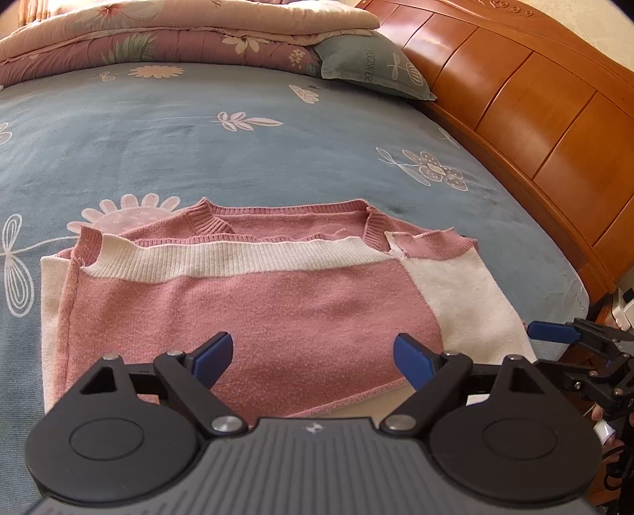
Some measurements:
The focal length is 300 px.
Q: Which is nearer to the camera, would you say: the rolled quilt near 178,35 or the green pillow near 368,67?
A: The rolled quilt is nearer the lens.
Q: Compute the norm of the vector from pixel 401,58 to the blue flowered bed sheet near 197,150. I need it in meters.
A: Best guess: 0.871 metres.
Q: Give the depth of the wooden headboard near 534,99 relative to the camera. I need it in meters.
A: Approximately 0.582 metres.
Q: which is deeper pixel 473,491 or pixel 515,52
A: Pixel 515,52 is further.
